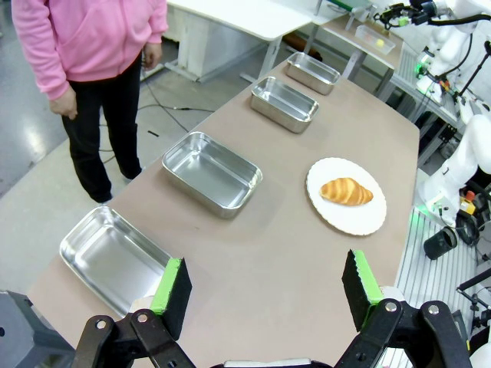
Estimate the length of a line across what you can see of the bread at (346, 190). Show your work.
Actual size ≈ 6.6 cm
Endpoints: (346, 177), (346, 205)
Apparent size = 205 − 177 = 28 px
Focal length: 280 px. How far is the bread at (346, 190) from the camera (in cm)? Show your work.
Depth = focal length × actual size / apparent size = 280 × 6.6 / 28 = 66.0 cm
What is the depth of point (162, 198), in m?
0.539
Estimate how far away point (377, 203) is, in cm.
65.6
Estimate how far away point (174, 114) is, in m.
1.943
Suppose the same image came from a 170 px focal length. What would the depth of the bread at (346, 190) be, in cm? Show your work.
Depth = focal length × actual size / apparent size = 170 × 6.6 / 28 = 40.1 cm
